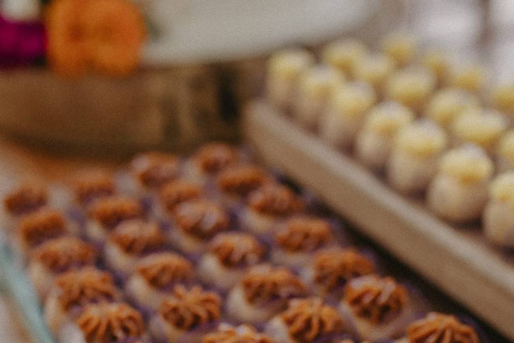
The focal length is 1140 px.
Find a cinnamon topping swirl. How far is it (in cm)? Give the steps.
Position in the image: (65, 254)
Edges: (32, 255), (97, 254)
Apparent span = √((97 - 32)² + (255 - 254)²) = 65 px
True span ≈ 3.2 cm
Distance = focal length · true span / apparent span = 1140 · 3.2 / 65 = 56.1 cm
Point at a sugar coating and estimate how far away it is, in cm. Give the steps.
Position in the image: (467, 164)
Edges: (440, 161), (493, 167)
Apparent span = √((493 - 440)² + (167 - 161)²) = 53 px
True span ≈ 2.5 cm
Distance = focal length · true span / apparent span = 1140 · 2.5 / 53 = 53.8 cm
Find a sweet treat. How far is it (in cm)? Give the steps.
Position in the image: (461, 184)
Edges: (447, 219), (476, 146)
Apparent span = √((476 - 447)² + (219 - 146)²) = 79 px
True span ≈ 3.7 cm
Distance = focal length · true span / apparent span = 1140 · 3.7 / 79 = 53.4 cm
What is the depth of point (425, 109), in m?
0.619
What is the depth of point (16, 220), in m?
0.613
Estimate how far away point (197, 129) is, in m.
0.734
